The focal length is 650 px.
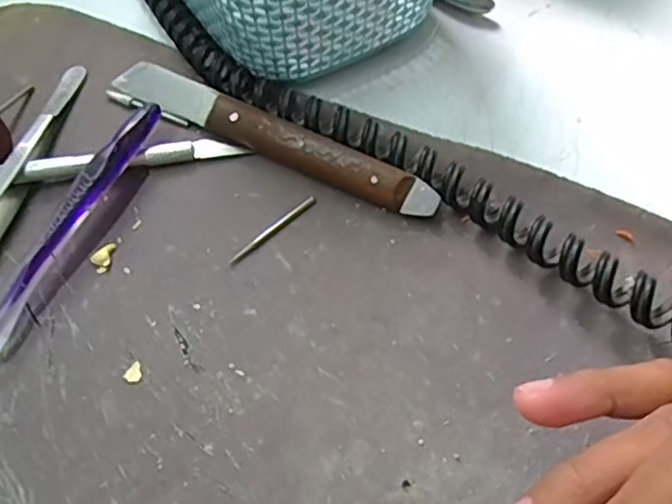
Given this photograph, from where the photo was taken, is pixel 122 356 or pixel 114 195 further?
pixel 114 195

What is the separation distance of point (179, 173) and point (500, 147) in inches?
5.27

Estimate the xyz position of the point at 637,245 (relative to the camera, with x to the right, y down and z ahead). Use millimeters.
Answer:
(111, -2, 244)

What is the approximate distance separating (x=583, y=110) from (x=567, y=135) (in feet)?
0.050

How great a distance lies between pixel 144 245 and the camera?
9.75 inches

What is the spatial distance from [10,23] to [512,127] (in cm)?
24.5

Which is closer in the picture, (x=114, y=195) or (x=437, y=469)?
(x=437, y=469)

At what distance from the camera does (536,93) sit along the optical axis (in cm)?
29.1

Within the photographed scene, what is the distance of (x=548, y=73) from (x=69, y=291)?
22.5cm

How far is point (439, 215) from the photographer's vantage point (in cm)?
25.2

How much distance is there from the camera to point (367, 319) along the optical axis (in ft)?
0.759

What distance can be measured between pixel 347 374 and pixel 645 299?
98 mm

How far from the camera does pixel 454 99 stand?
290 millimetres

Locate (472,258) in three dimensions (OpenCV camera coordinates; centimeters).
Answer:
(5.1, 0.2, 24.4)

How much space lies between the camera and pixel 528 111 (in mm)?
286

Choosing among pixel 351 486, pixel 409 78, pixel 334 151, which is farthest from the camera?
pixel 409 78

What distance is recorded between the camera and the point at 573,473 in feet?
0.502

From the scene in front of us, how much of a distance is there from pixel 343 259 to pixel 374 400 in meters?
0.055

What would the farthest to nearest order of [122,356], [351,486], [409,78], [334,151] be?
1. [409,78]
2. [334,151]
3. [122,356]
4. [351,486]

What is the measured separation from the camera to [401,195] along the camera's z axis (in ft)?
0.807

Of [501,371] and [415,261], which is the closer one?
[501,371]

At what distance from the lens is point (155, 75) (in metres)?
0.279

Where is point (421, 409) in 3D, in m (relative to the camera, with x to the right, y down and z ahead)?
(0.028, 0.052, 0.215)
